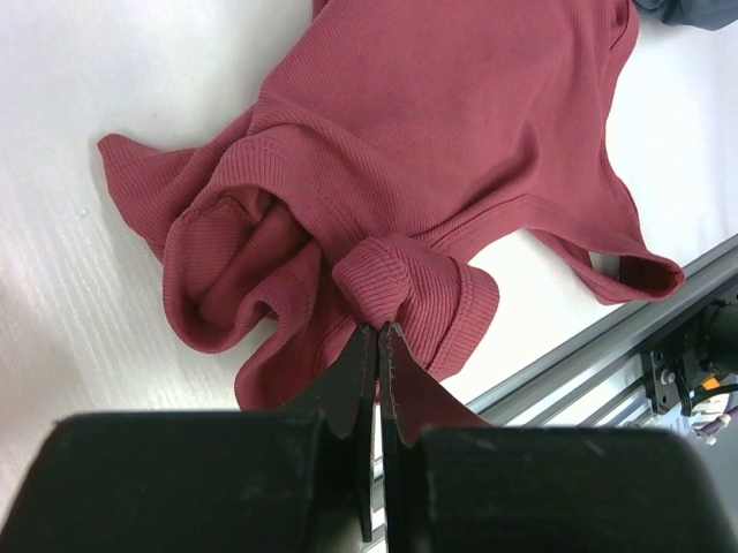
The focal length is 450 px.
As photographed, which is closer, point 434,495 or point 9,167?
point 434,495

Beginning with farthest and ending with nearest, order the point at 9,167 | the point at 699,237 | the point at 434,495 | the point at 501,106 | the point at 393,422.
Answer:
the point at 699,237 > the point at 501,106 > the point at 9,167 > the point at 393,422 > the point at 434,495

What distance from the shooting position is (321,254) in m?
0.19

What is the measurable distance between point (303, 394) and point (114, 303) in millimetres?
129

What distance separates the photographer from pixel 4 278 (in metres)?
0.16

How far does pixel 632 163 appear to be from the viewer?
0.35m

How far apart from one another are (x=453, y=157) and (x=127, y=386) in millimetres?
177

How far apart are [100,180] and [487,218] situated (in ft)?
0.57

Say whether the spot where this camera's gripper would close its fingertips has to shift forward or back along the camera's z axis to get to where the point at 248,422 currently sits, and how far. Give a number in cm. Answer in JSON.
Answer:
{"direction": "back", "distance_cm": 11.5}

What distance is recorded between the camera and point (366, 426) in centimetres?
7.5

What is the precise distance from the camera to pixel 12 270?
0.16 m

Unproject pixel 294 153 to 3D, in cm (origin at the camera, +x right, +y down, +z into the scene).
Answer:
(-3.0, -4.6, 16.8)

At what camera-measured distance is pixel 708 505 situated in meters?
0.03

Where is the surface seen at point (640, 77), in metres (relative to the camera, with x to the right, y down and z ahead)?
(0.203, -0.152, 0.340)

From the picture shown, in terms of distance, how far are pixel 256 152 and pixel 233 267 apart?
0.05 meters

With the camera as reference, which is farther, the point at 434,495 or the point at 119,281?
the point at 119,281

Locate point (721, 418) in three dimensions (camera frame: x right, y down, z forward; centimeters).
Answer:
(34.6, 14.2, 44.5)

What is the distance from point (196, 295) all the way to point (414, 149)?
112 mm

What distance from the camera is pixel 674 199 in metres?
0.38

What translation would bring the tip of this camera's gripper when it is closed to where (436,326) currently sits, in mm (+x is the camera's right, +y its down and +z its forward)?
(21, -1, 14)

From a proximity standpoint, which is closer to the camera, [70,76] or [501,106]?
[70,76]

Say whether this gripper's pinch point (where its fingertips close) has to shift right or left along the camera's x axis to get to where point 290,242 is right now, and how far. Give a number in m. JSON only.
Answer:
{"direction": "left", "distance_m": 0.036}

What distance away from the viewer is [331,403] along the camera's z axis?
3.28 inches

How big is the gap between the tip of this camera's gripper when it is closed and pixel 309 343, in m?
0.05

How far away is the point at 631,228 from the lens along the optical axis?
0.32 m

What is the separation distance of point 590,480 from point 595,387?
1.197 ft

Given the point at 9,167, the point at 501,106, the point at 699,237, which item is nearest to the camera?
the point at 9,167
